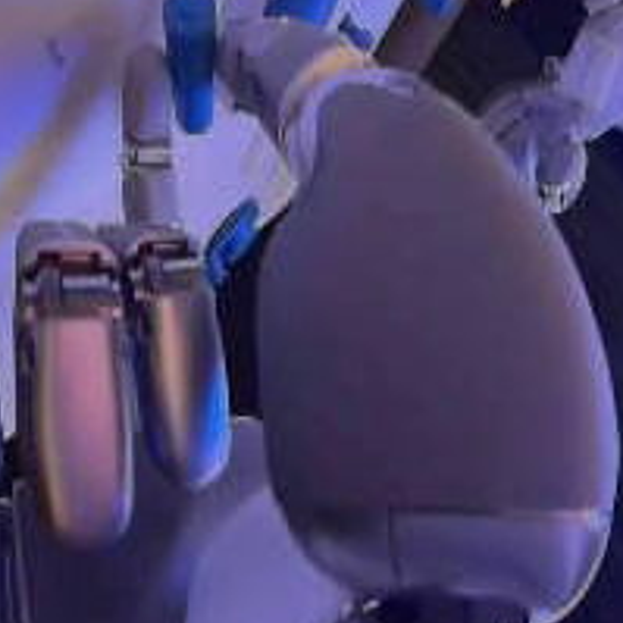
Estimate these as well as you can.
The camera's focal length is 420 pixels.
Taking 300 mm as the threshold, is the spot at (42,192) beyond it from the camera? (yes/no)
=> No.
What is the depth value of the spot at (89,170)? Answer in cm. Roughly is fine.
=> 14 cm.
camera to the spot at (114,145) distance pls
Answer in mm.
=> 146 mm.
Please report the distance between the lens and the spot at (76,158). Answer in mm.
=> 132 mm.
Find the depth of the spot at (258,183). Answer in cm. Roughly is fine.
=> 34 cm.
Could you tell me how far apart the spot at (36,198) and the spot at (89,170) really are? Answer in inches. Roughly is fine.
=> 1 in.
